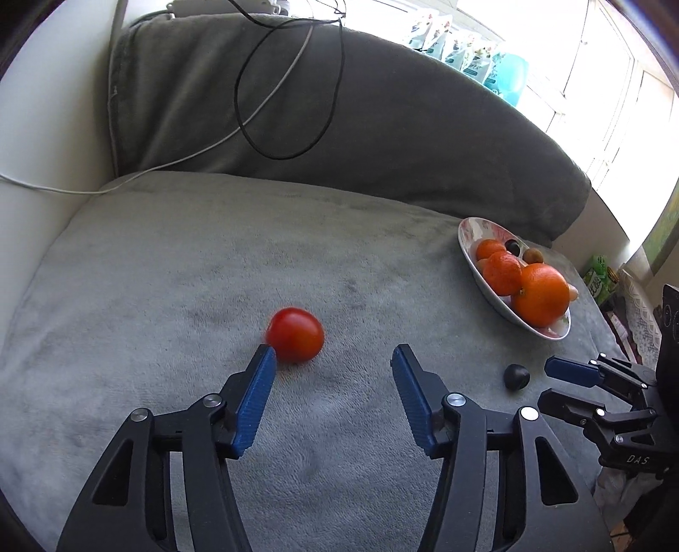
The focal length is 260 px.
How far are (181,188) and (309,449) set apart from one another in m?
0.259

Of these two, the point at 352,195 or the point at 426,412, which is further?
the point at 352,195

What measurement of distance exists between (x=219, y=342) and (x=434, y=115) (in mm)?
321

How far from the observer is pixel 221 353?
13.6 cm

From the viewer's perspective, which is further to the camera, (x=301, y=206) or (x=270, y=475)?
(x=301, y=206)

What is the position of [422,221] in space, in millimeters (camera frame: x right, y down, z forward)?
(105, -72, 293)

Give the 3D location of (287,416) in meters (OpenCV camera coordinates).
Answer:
(-0.024, 0.071, 0.123)

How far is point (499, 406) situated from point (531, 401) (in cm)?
4.4

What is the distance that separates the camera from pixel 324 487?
9.9 centimetres

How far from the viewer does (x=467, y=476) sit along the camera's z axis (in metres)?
0.043

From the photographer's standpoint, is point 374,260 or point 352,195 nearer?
point 374,260

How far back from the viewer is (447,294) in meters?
0.220

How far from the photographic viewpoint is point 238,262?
0.184 metres

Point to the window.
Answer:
(616, 85)

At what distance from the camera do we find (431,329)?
0.188 m

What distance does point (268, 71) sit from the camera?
0.196 meters

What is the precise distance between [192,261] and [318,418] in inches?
5.44

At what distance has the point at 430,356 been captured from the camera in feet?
0.560
